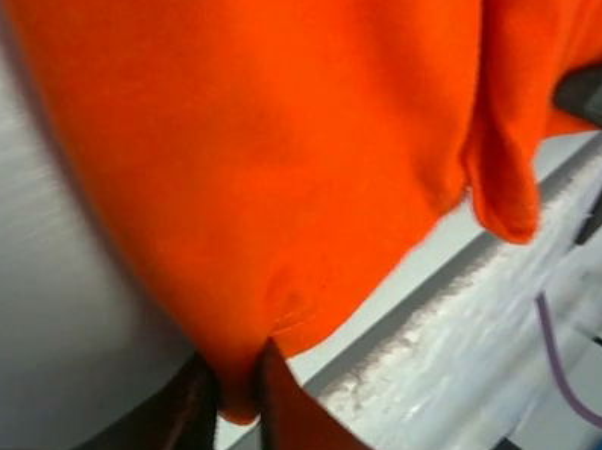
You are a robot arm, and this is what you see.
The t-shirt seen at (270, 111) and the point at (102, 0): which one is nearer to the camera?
The point at (102, 0)
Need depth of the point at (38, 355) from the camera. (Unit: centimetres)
10.3 cm
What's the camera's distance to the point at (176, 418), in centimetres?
9.2 cm
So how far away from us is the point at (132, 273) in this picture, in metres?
0.111 m
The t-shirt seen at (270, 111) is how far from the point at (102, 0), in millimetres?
38 mm
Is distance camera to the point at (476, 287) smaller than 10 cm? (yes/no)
No
